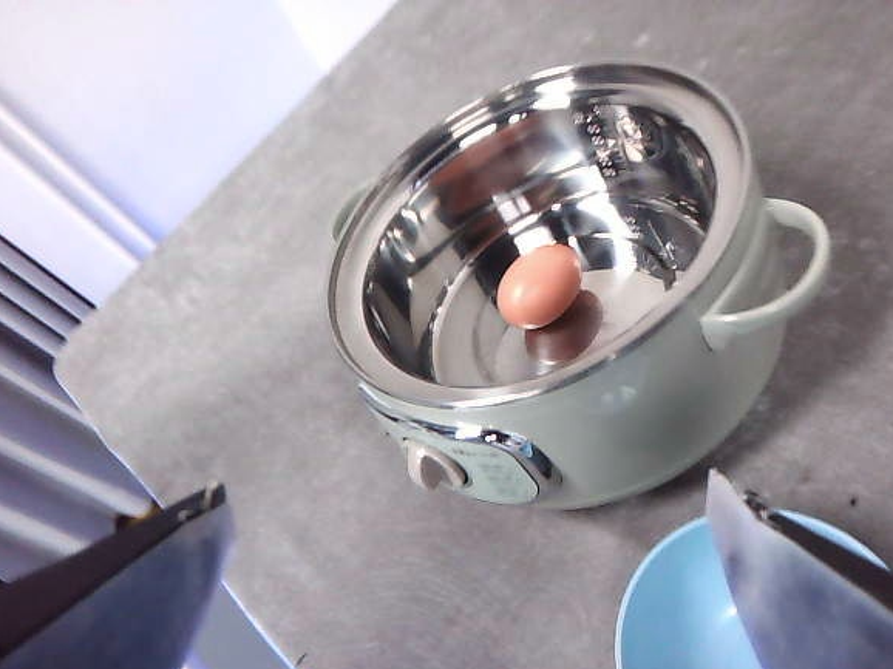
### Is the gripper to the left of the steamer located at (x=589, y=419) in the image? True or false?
true

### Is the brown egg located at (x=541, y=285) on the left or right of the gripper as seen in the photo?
right

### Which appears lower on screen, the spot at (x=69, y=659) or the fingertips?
the spot at (x=69, y=659)

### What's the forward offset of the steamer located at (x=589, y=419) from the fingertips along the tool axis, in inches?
~6.5 in

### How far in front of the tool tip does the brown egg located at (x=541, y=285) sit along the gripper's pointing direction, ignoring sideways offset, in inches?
~11.0 in

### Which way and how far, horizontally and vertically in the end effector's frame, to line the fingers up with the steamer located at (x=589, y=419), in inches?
2.0 in to the right, 2.4 in down

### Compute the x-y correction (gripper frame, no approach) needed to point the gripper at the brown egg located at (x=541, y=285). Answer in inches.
1.5 in to the right, 1.1 in down

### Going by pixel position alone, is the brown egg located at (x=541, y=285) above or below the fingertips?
above

